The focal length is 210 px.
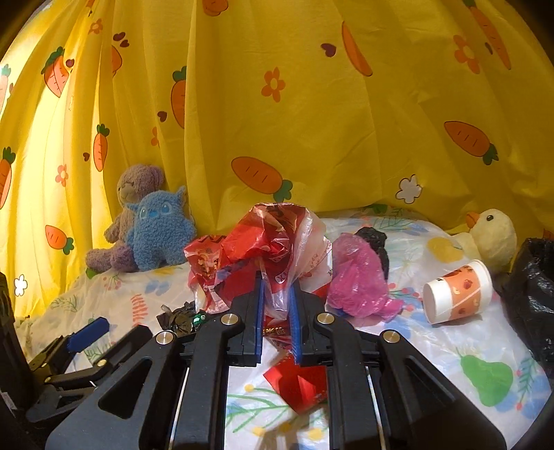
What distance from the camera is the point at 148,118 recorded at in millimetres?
548

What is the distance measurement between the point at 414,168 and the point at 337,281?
31.9 centimetres

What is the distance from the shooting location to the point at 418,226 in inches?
15.31

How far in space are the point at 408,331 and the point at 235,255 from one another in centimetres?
22.5

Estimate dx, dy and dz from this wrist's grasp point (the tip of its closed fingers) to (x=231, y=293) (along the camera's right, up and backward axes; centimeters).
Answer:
(-3.0, -0.6, -0.1)

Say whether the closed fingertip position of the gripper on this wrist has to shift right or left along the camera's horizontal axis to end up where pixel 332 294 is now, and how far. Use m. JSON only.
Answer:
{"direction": "right", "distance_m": 0.064}

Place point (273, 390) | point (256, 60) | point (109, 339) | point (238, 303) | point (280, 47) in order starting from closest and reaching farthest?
point (238, 303), point (273, 390), point (109, 339), point (280, 47), point (256, 60)

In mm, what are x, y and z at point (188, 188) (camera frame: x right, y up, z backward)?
(-211, 93, -483)

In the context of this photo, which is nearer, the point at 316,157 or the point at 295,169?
the point at 316,157

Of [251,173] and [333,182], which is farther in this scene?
[251,173]

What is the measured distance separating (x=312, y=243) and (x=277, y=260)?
2.5 cm

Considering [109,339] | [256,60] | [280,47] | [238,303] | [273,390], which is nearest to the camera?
[238,303]

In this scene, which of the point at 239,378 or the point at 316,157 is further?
the point at 316,157

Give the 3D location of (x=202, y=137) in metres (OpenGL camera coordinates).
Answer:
(-0.158, 0.193, -0.414)

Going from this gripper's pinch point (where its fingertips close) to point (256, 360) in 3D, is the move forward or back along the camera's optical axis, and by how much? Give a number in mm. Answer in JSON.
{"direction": "back", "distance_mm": 65}

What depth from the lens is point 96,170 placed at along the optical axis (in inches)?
21.18

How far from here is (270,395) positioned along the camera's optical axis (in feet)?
0.545

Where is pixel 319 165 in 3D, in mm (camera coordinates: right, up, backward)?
(92, 127, -426)

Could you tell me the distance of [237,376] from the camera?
19.4cm

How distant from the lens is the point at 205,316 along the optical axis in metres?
0.223

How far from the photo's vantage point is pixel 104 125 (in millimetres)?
526

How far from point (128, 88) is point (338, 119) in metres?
0.663

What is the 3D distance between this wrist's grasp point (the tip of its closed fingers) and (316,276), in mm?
25

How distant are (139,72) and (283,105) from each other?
50.2 cm

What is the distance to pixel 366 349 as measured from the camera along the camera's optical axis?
6.4cm

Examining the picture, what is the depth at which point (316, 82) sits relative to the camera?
0.331 m

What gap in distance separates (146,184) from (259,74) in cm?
46.0
